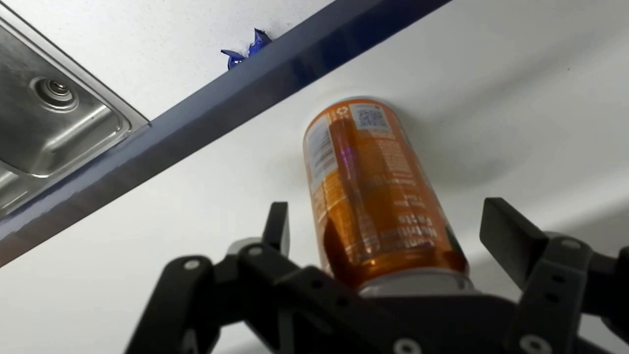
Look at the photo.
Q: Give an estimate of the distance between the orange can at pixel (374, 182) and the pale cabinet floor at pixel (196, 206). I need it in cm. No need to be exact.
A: 12 centimetres
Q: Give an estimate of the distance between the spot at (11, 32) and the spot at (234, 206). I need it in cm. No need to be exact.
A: 84 centimetres
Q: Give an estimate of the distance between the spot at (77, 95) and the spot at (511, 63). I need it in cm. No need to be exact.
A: 101 centimetres
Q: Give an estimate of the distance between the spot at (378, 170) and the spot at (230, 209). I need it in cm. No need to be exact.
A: 11 centimetres
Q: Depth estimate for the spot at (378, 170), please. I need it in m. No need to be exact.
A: 0.15 metres
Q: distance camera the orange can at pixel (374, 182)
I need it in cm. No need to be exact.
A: 15 centimetres
